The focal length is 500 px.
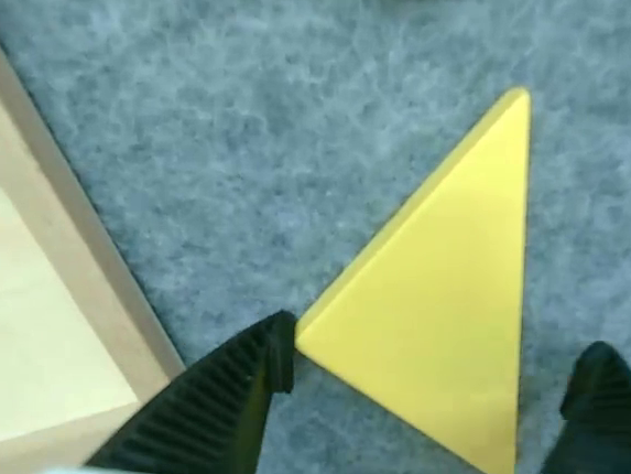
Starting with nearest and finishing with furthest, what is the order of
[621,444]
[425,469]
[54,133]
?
[621,444] < [54,133] < [425,469]

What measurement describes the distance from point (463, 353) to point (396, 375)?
0.015 metres

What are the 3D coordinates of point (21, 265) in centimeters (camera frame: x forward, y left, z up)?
(10.9, 6.4, -0.6)

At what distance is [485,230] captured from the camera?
0.095 meters

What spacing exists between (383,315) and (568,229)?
4.3cm

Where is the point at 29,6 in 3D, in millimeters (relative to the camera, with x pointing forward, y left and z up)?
(91, 52, 42)

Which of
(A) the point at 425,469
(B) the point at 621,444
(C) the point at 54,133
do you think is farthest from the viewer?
(A) the point at 425,469

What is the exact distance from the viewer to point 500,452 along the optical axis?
12.0 cm

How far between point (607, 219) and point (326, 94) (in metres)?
0.063

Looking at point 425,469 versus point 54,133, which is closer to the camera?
point 54,133

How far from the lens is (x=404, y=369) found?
110 millimetres

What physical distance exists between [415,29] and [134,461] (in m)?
0.086

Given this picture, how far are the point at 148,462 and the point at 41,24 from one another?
0.079m

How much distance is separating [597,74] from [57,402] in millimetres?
140

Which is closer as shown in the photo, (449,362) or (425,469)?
(449,362)

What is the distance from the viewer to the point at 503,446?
120mm

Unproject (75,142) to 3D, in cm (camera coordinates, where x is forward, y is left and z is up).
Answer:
(10.1, 4.8, 1.9)

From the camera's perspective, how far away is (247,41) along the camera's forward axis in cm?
9.2

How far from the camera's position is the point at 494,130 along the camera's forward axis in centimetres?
8.9

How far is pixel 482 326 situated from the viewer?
0.104 meters

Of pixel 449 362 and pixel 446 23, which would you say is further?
pixel 449 362

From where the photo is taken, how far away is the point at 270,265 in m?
0.109

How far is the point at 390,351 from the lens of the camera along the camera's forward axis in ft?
0.356
